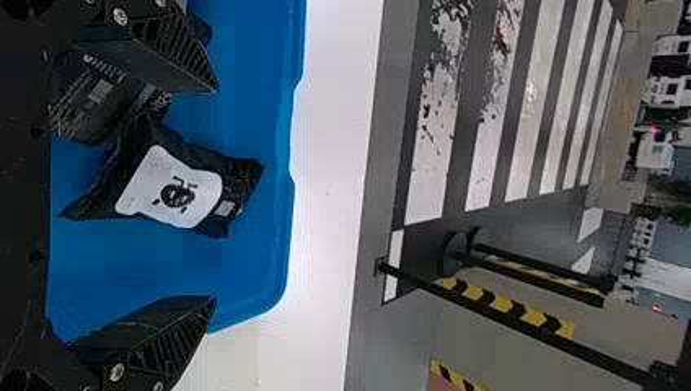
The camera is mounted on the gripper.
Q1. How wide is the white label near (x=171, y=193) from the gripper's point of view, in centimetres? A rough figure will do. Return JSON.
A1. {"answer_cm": 6}

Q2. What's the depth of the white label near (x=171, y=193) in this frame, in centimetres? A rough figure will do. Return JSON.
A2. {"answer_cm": 24}

